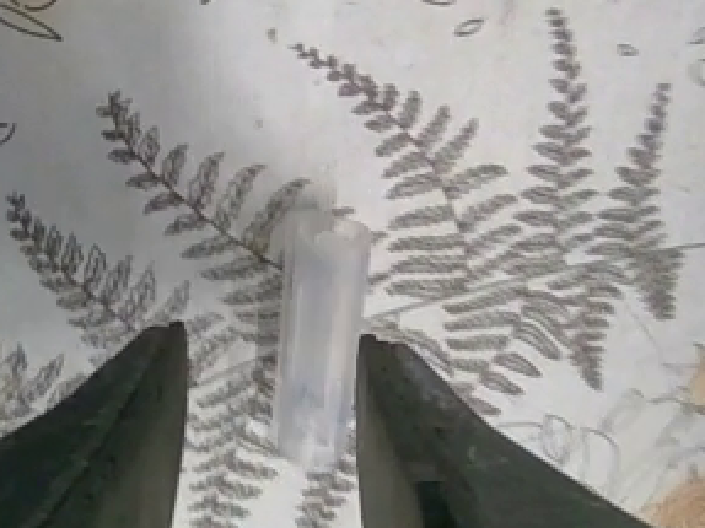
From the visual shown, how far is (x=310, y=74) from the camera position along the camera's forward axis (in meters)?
0.156

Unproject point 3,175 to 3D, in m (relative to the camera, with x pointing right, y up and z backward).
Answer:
(-0.048, 0.012, -0.143)

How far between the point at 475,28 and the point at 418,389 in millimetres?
68

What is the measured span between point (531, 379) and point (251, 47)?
0.088 metres

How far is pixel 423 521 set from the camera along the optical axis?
90 mm

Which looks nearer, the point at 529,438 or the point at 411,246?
the point at 411,246

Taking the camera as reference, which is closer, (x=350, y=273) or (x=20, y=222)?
(x=20, y=222)

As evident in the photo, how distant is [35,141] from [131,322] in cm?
3.3

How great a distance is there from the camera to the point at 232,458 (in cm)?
18.1

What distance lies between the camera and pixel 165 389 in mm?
149

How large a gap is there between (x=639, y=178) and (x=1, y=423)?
0.117 meters

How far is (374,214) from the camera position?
0.562ft

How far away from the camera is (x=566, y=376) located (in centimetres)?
20.6

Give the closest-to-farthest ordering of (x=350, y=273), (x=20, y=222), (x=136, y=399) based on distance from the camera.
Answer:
(x=136, y=399) < (x=20, y=222) < (x=350, y=273)

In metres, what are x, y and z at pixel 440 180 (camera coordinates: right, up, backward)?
(0.014, 0.014, -0.174)

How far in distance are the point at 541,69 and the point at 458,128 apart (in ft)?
0.055

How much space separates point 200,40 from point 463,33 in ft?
0.139

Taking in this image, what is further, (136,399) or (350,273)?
(350,273)

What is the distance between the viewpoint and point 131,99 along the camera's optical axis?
0.478 ft

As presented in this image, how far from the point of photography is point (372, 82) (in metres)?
0.160

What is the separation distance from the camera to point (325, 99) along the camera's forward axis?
158mm

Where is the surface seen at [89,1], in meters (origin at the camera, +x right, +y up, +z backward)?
(-0.035, 0.035, -0.137)

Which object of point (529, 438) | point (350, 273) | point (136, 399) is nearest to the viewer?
point (136, 399)
